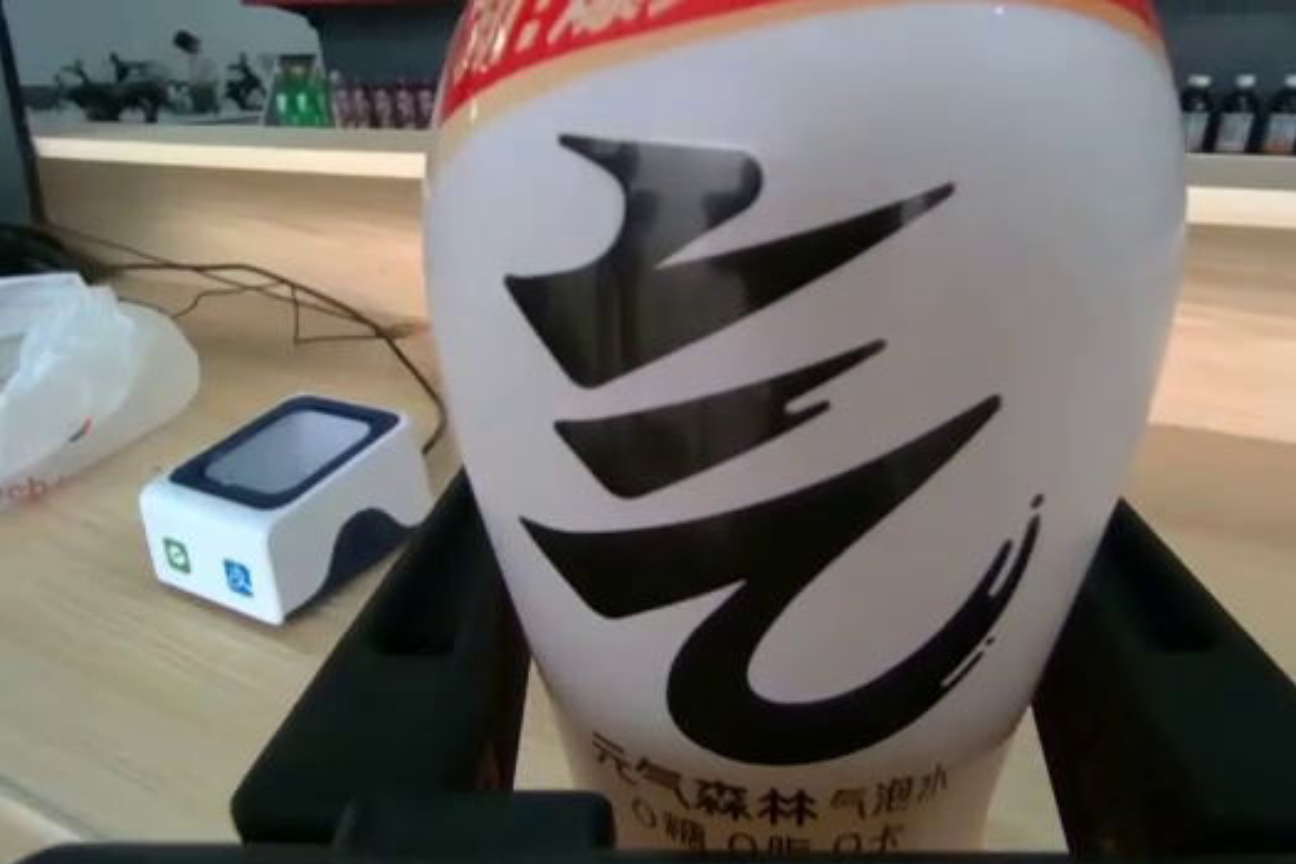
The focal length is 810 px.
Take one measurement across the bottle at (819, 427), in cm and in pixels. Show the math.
Physical size ≈ 6.6 cm
Opposite edges: (455, 427), (1144, 427)
Size in the image = 1144 - 455 = 689 px
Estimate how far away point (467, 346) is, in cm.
7.3
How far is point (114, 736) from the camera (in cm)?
29.2
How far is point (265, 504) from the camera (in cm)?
34.6
